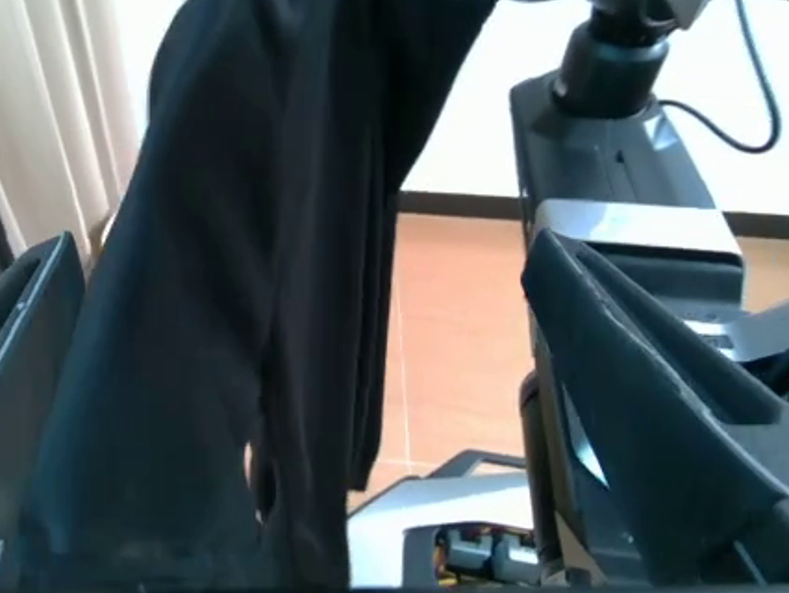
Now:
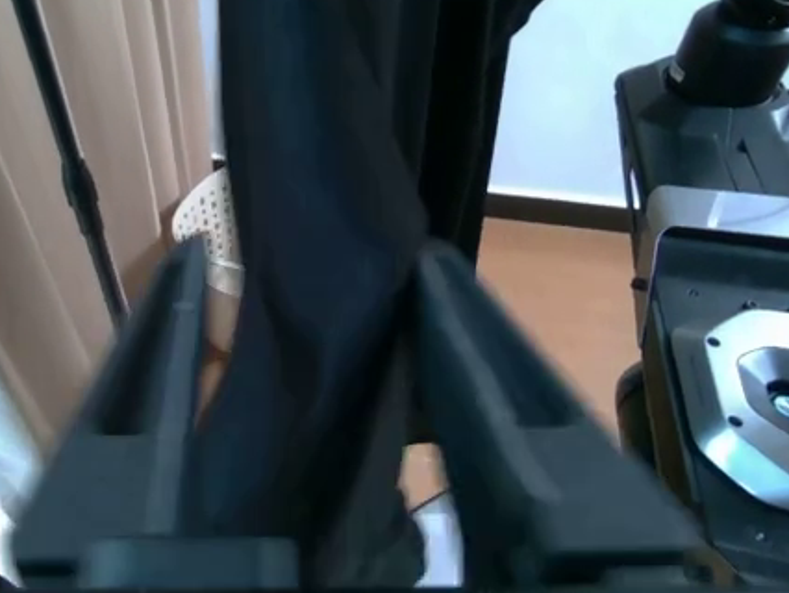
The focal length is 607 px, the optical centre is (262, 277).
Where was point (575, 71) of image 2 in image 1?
[490, 74]
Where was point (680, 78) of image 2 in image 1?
[564, 92]
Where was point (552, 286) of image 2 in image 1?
[483, 282]
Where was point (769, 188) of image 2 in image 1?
[642, 196]
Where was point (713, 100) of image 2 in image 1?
[594, 113]
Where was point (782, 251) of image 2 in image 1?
[654, 258]
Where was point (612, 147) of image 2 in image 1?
hidden
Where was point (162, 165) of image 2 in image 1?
[88, 184]
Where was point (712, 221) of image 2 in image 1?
[591, 232]
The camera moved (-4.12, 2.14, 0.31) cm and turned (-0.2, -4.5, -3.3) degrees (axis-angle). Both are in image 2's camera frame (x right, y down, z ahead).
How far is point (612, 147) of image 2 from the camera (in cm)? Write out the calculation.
Match in image 1: hidden, so can't triangulate
Estimated depth ≈ 158.1 cm
